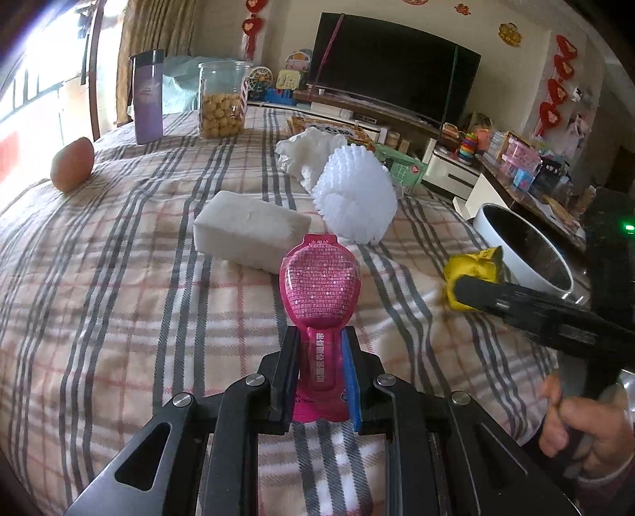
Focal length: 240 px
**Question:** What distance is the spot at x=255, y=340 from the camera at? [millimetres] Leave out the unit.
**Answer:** 136

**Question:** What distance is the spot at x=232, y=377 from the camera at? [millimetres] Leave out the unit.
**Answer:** 118

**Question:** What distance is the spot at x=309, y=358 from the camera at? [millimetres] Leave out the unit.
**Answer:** 107

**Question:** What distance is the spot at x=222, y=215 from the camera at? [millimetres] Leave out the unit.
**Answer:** 158

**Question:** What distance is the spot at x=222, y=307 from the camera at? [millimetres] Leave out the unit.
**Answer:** 147

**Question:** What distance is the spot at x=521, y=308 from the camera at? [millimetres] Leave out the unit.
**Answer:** 94

